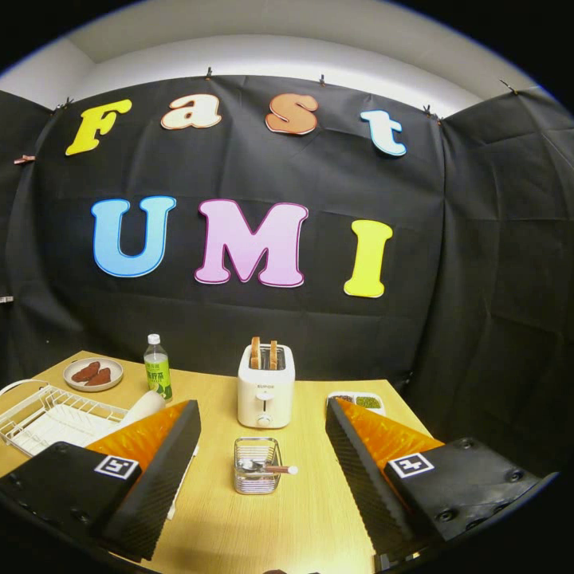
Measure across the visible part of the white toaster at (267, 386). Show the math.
Physical size ≈ 11.5 cm
Opposite edges: (237, 386), (293, 386)
Apparent size = 293 − 237 = 56 px
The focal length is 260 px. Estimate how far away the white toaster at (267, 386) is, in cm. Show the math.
Depth = focal length × physical size / apparent size = 260 × 11.5 / 56 = 53.4 cm
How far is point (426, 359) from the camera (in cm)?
94.6
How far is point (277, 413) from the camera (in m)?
0.51
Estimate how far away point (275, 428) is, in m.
0.54
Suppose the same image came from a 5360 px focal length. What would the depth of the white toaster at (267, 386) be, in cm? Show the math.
Depth = focal length × physical size / apparent size = 5360 × 11.5 / 56 = 1100.7 cm
